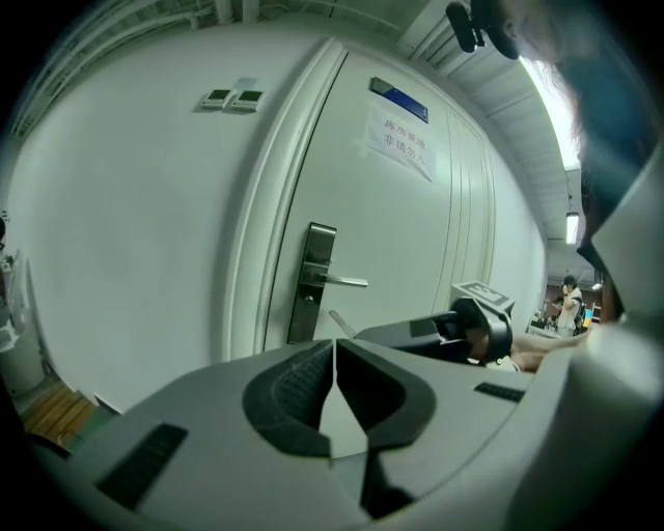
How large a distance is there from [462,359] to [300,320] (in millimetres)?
343

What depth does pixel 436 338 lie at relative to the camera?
0.346 feet

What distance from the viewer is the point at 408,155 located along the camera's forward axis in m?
0.436

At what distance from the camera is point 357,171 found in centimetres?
39.5

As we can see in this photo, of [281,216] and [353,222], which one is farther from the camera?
[353,222]

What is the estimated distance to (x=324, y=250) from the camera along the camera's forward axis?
380mm

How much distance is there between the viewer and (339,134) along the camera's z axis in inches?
14.70

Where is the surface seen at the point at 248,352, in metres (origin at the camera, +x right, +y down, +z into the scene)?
(-0.215, 0.227, 0.346)

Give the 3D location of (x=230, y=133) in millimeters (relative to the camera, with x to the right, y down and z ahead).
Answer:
(-265, -345, 296)

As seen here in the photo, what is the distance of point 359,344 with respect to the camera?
0.095 meters

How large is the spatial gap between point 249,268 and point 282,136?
0.337 metres

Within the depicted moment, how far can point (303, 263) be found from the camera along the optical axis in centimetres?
36.9

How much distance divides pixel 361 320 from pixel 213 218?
18.56 inches

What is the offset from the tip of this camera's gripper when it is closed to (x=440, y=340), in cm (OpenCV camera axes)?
(7.9, 0.8, -0.6)

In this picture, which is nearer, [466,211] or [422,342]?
[422,342]

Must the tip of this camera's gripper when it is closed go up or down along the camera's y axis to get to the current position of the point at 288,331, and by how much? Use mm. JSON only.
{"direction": "down", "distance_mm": 119}

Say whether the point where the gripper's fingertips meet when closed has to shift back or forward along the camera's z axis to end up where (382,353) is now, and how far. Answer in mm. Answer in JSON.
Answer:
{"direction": "back", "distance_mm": 28}

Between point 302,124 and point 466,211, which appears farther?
point 466,211

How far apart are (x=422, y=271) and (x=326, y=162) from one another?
17.66 inches

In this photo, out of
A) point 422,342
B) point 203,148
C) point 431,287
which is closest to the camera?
point 422,342

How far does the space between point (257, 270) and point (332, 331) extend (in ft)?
0.831

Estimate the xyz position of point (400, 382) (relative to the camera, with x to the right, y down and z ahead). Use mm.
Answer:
(29, 50, 54)

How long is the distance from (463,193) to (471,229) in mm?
165

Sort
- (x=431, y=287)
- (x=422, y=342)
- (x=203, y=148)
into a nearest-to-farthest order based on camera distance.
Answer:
1. (x=422, y=342)
2. (x=203, y=148)
3. (x=431, y=287)

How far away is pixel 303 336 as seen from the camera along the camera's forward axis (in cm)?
38.4

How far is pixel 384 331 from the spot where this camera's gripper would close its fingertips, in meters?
0.041

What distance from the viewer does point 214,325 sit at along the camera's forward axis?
1.056ft
